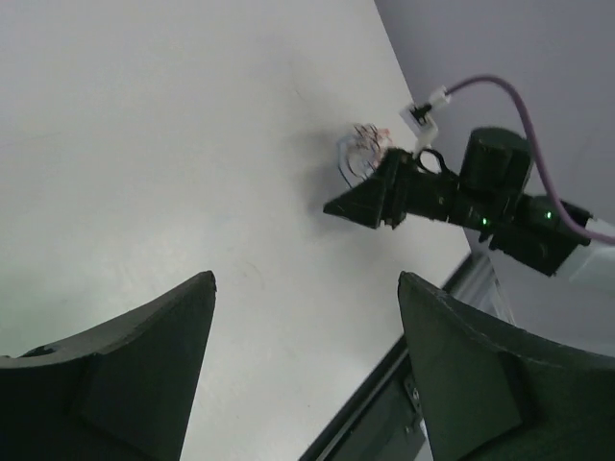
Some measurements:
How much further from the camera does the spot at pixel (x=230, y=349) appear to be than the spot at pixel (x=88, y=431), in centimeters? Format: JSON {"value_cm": 35.8}
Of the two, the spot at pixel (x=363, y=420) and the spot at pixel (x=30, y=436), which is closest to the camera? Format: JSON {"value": "spot at pixel (x=30, y=436)"}
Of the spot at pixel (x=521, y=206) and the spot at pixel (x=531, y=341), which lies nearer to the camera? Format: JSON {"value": "spot at pixel (x=531, y=341)"}
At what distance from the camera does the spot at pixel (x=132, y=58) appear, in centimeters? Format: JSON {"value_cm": 39.8}
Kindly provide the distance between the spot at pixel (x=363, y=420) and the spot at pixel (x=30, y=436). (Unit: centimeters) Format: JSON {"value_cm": 54.7}
